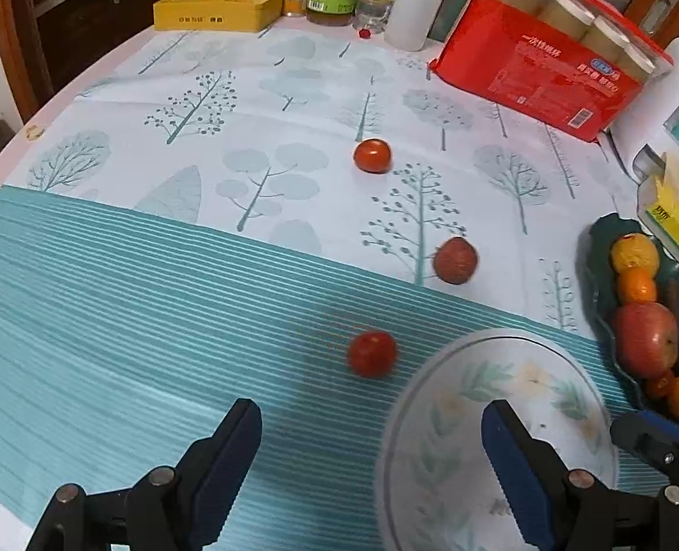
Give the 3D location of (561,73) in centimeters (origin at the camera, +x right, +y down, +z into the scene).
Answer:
(27.5, -27.2, 34.2)

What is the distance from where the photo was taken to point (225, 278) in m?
0.22

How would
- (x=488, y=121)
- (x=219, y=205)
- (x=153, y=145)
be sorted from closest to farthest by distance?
(x=219, y=205)
(x=153, y=145)
(x=488, y=121)

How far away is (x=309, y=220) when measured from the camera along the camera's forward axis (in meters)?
0.26

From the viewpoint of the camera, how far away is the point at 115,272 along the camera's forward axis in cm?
20.9

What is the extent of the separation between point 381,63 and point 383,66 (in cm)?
1.1

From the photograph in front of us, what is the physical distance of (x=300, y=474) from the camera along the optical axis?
0.17 metres

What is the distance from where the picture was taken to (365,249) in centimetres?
25.0

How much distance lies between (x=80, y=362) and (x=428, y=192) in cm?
29.0

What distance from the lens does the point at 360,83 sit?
1.218ft

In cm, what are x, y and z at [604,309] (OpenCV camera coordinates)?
(22.0, 2.3, 24.0)

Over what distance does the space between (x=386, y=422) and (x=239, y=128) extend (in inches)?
10.60

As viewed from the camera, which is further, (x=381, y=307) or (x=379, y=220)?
(x=379, y=220)

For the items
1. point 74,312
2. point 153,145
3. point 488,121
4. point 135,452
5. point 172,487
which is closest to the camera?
point 172,487

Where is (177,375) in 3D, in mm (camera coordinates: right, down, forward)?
(-94, 55, 185)

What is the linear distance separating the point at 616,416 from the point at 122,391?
364 millimetres

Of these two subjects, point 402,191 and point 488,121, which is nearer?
point 402,191

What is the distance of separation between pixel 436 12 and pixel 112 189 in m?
0.47

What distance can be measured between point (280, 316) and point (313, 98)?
24.2cm

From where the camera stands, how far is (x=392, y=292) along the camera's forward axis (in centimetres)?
23.6

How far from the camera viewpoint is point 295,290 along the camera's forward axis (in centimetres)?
22.5

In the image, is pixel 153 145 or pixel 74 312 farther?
pixel 153 145

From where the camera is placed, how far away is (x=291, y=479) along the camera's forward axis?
0.548ft
